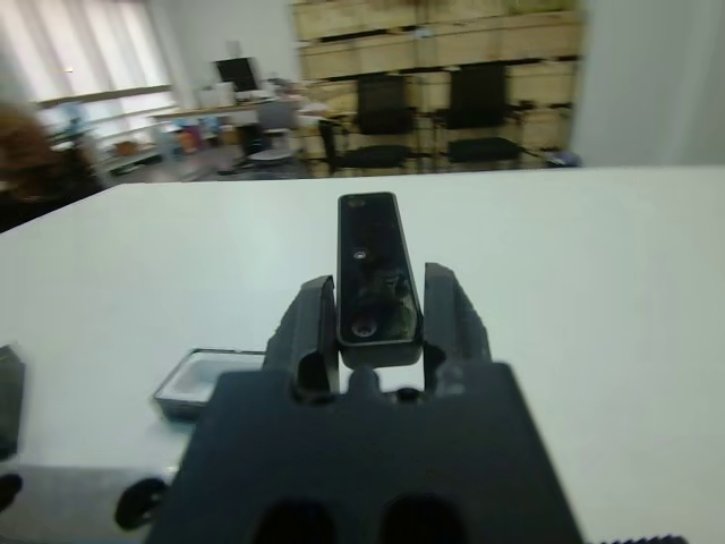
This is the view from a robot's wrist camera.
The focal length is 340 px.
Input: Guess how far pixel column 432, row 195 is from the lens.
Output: 58 cm
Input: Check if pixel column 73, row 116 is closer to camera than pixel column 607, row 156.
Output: no
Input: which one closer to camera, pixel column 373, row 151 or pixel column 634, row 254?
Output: pixel column 634, row 254
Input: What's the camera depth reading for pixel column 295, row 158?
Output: 255 cm
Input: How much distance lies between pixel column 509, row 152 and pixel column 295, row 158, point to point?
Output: 152 cm
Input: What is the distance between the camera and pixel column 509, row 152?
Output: 211 cm
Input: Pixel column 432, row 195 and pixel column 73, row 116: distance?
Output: 477 cm
